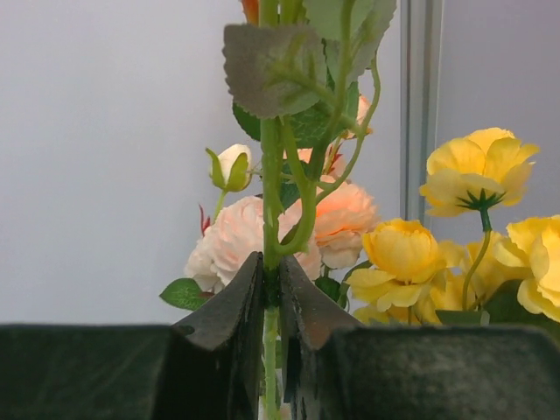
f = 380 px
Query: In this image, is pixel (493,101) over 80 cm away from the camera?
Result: no
